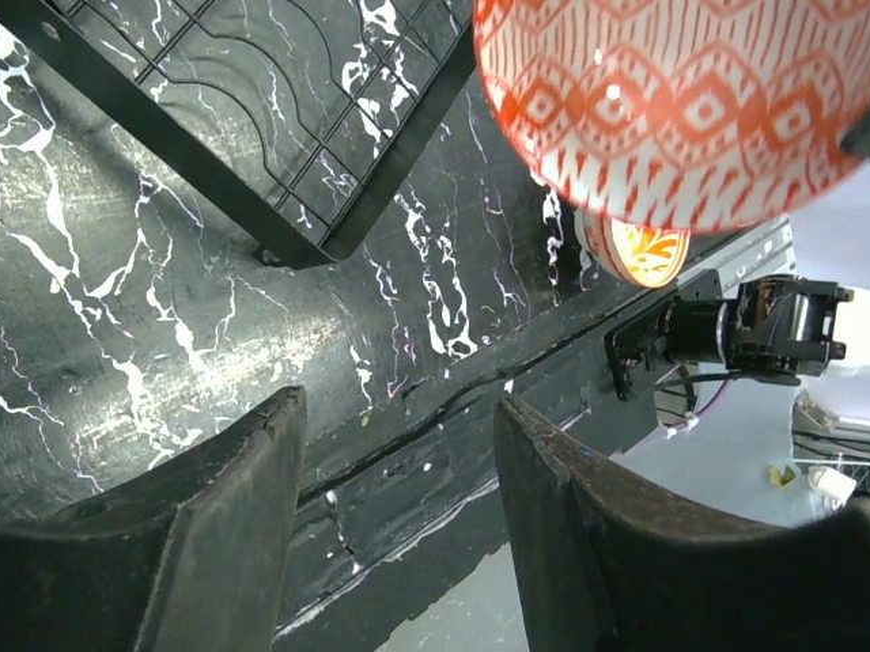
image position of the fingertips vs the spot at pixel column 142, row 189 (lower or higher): lower
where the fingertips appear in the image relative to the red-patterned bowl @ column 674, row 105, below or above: below
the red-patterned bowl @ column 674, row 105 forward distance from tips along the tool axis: 0.081 meters
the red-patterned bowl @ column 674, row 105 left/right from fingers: 0.082 meters to the right
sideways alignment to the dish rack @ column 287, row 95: 0.069 meters to the left
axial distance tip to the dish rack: 0.251 meters
